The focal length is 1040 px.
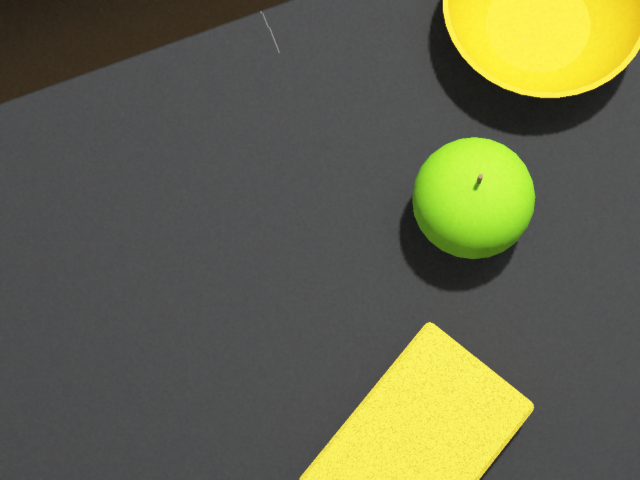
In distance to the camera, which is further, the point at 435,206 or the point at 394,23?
the point at 394,23

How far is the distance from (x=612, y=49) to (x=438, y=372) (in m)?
0.212

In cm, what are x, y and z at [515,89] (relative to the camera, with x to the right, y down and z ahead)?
(10.7, -8.3, 56.9)

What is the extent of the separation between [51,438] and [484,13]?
13.65 inches

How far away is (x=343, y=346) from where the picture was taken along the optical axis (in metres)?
0.573

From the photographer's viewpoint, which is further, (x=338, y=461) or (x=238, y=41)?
(x=238, y=41)

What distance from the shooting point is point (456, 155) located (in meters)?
0.539

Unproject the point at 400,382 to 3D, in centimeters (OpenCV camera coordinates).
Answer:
(4.2, 7.4, 54.1)

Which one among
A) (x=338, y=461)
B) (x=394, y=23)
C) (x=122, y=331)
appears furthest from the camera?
(x=394, y=23)

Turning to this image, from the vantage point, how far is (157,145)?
1.991 feet

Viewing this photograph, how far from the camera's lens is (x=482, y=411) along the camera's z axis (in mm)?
535

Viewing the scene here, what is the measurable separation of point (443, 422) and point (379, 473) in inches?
1.65

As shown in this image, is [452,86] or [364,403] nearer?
[364,403]

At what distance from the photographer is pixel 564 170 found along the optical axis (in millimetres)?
591

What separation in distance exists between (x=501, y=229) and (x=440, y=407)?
9.7cm

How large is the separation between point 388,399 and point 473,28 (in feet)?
0.732

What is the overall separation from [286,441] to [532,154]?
0.701 feet

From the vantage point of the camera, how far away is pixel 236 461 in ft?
1.839

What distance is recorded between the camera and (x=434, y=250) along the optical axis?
1.915ft

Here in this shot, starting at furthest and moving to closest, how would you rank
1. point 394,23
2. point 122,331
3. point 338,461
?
1. point 394,23
2. point 122,331
3. point 338,461

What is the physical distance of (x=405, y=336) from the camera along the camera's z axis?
573 millimetres

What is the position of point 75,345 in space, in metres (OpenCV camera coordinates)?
(-0.137, 0.059, 0.580)

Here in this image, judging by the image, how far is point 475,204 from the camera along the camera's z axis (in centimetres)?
52.8
